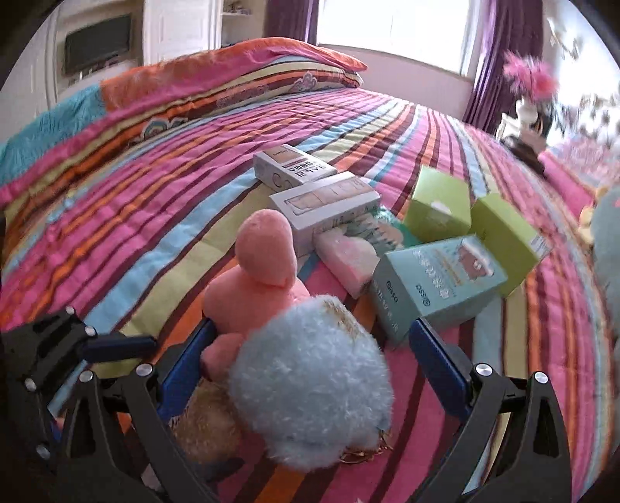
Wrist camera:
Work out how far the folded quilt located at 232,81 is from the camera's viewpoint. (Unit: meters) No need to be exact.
Approximately 0.46 m.

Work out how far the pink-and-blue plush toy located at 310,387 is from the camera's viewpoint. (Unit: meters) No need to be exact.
Approximately 0.08 m.

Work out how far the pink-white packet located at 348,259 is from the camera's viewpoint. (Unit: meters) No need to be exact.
Approximately 0.16 m.

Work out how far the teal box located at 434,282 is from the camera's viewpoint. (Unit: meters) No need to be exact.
Approximately 0.12 m.

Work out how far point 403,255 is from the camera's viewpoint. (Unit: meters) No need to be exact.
Approximately 0.13 m.

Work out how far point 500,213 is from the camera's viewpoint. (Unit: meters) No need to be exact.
Approximately 0.16 m.

